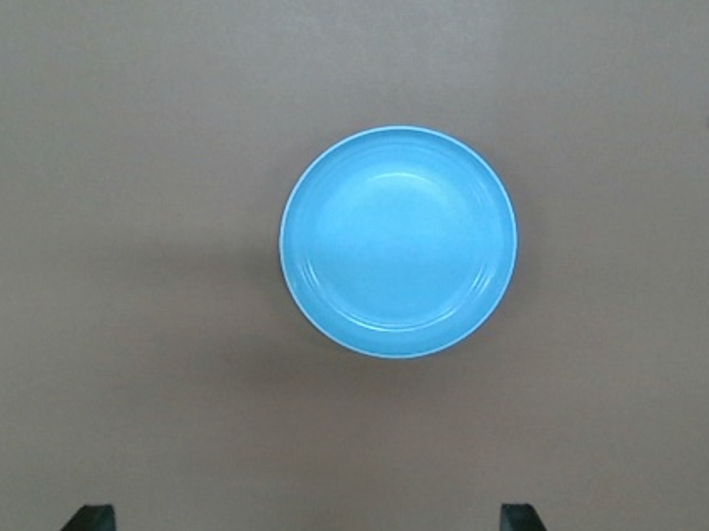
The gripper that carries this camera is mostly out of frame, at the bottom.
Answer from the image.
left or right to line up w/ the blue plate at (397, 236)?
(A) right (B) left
A
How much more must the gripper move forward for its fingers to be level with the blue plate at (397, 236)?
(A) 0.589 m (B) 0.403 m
B
